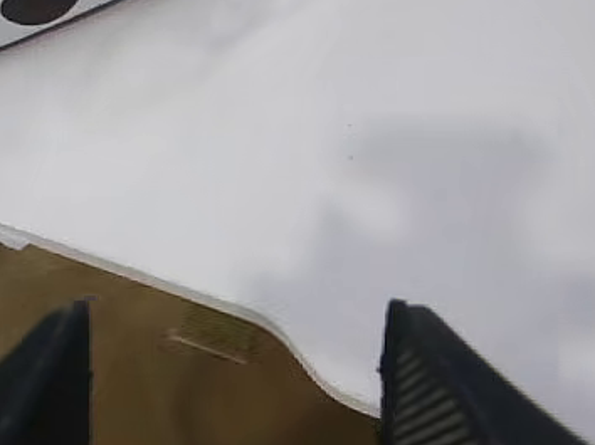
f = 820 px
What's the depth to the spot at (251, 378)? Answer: 129.7 cm.
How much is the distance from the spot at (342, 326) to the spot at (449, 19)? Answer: 22.3 cm.
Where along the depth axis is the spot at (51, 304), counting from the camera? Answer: 135.9 cm.
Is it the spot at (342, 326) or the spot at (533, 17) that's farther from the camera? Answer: The spot at (533, 17).
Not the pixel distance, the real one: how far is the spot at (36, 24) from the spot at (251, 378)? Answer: 87.1 cm.
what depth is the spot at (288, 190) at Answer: 46.7 cm.
